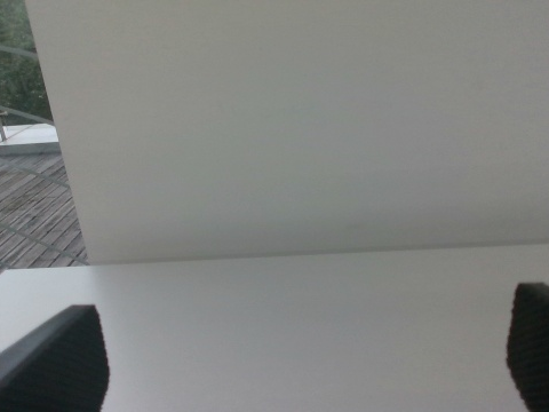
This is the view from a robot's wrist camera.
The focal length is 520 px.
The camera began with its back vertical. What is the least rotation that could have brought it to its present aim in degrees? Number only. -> 22
